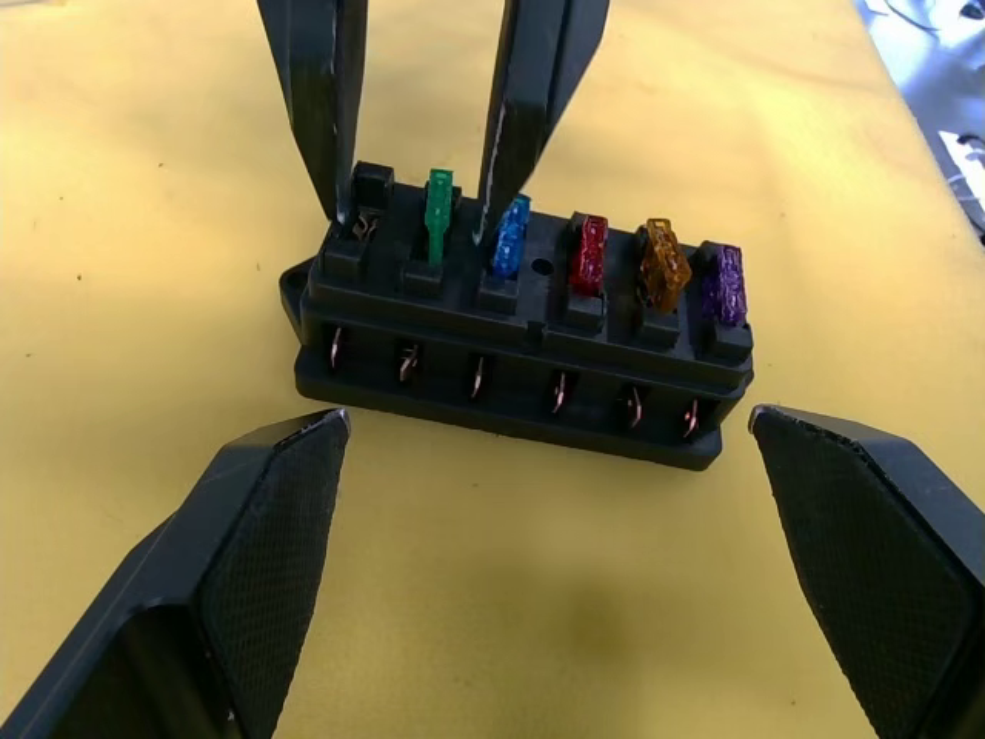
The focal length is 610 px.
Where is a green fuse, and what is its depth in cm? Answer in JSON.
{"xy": [440, 214], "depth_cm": 11.9}
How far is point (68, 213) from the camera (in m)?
0.15
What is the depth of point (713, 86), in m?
0.24
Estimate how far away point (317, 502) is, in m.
0.09
